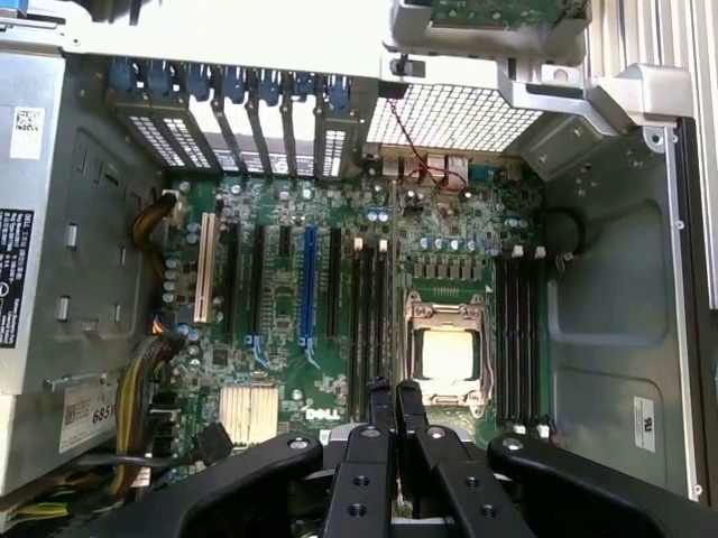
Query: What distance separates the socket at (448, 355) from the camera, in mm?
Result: 362
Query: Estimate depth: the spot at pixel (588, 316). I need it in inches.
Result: 13.0
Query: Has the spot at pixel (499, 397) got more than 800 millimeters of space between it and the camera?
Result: no
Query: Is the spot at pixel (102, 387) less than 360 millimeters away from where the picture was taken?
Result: yes
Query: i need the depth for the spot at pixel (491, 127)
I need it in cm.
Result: 30.5
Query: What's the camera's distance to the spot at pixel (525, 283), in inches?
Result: 15.1
